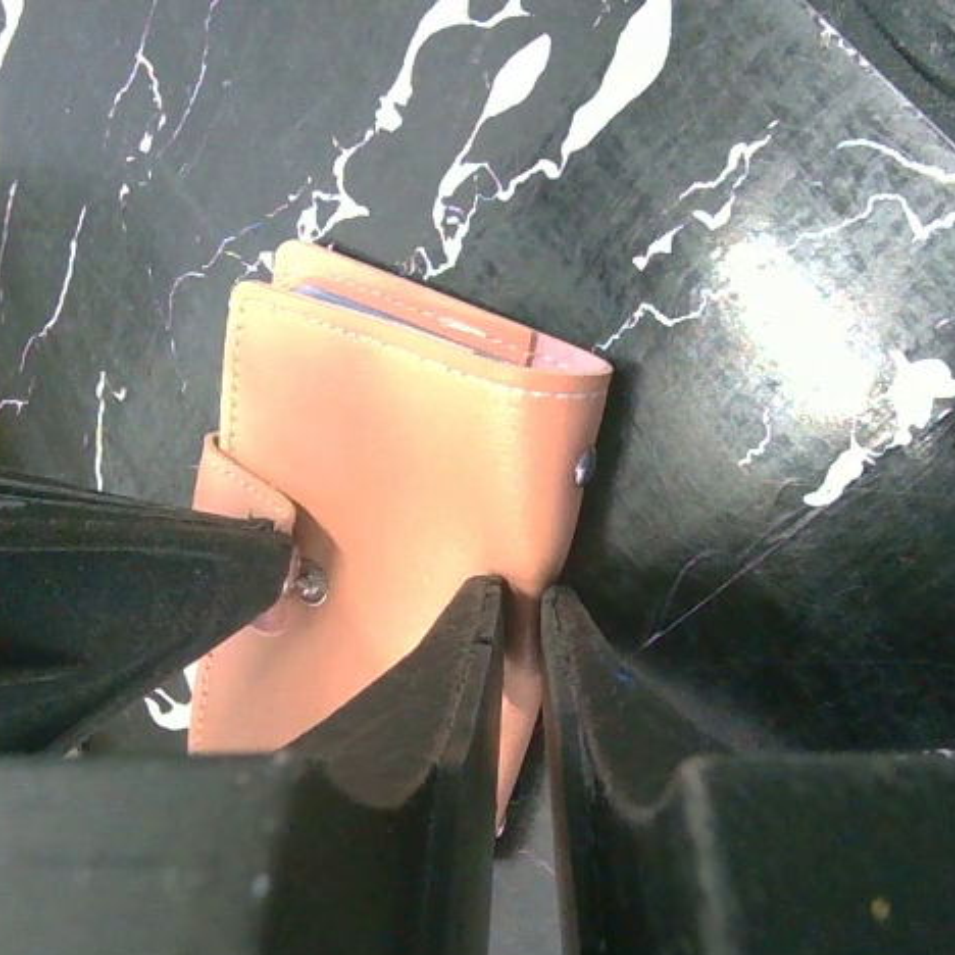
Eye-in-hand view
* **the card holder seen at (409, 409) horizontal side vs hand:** left
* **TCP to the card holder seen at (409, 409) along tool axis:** 20 millimetres
